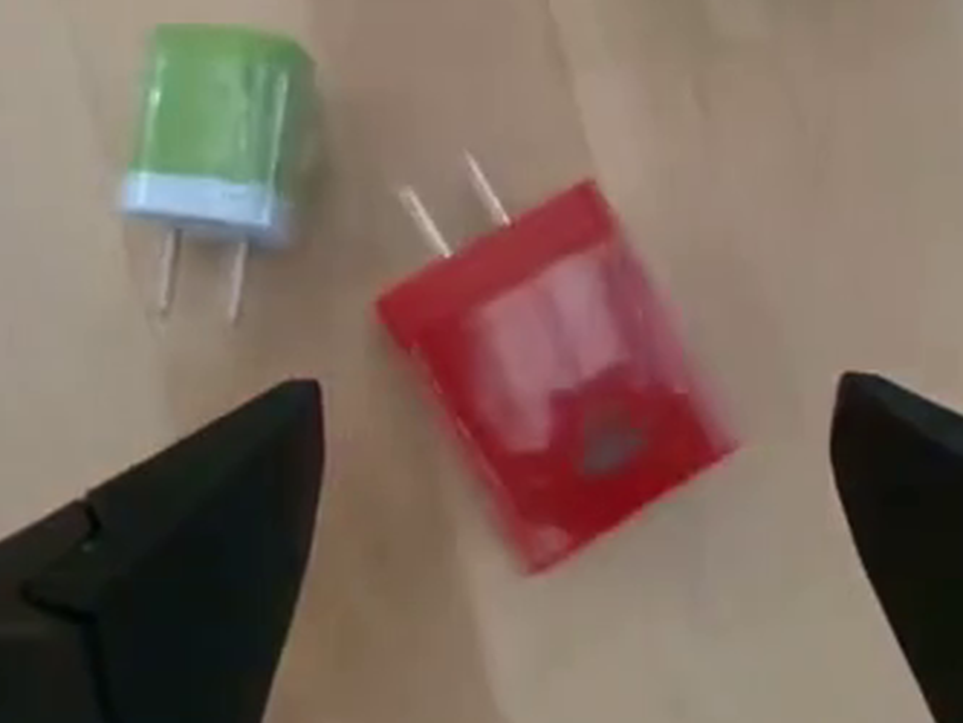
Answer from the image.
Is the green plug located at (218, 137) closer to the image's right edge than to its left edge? no
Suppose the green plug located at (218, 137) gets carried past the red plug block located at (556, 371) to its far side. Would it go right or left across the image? right
